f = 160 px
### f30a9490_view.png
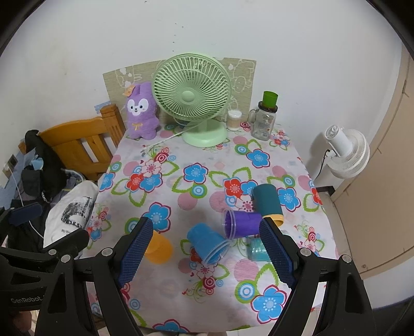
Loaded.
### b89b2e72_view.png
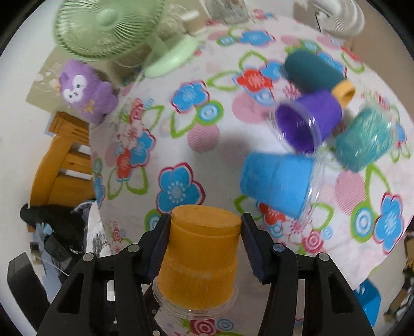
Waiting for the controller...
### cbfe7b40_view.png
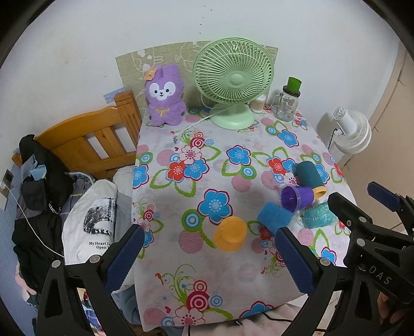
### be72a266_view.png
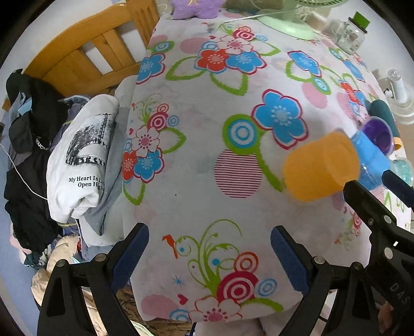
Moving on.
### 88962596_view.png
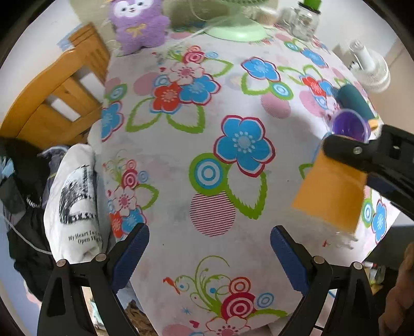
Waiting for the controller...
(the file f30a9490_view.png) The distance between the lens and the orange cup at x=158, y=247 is 0.273m.
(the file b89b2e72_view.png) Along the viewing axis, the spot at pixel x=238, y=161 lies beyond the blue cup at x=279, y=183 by 0.080m.
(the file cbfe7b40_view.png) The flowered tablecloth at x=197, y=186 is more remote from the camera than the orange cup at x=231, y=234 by 0.144m.
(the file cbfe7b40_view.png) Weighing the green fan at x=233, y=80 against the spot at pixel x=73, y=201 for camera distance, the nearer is the green fan at x=233, y=80.
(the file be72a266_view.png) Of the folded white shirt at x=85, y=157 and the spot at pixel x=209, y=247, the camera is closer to the spot at pixel x=209, y=247.
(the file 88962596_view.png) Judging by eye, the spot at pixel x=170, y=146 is 0.219m from the camera.
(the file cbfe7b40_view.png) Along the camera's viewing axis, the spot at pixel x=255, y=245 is 0.340m out.
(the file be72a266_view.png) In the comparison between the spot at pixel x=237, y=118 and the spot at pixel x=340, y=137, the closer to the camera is the spot at pixel x=340, y=137.
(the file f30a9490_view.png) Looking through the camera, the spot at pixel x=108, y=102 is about 0.542m away.
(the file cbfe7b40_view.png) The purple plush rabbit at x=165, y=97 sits 0.466m from the camera.
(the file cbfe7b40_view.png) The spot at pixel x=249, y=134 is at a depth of 0.533m.
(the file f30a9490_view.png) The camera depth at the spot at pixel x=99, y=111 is 0.519m.
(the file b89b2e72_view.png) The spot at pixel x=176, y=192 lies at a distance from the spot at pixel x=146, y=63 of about 0.361m.
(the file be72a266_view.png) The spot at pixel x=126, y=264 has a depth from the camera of 0.073m.
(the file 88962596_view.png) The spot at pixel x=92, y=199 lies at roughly 0.327m from the camera.
